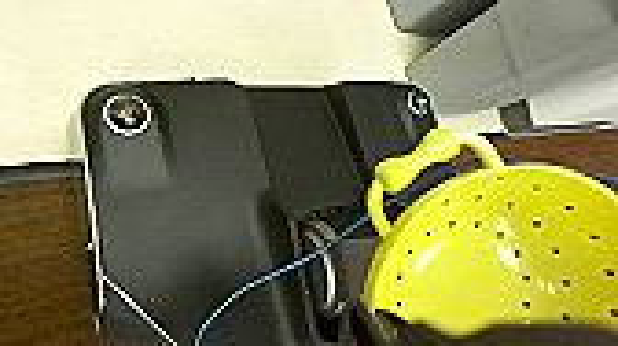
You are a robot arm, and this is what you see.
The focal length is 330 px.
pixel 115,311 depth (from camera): 37.2 centimeters
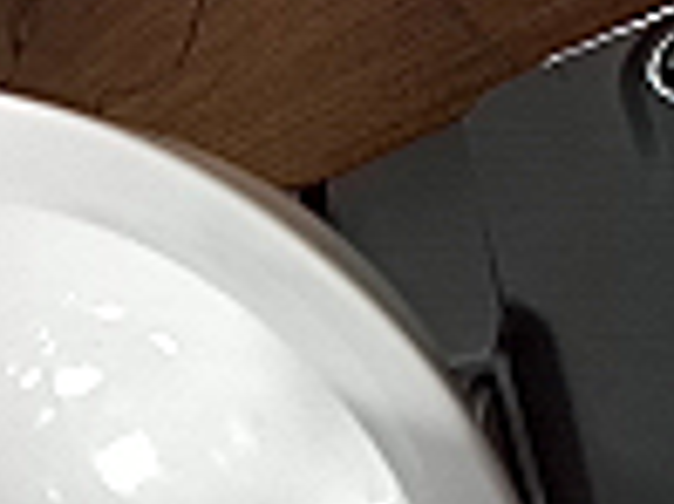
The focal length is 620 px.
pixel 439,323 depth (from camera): 53.8 centimeters
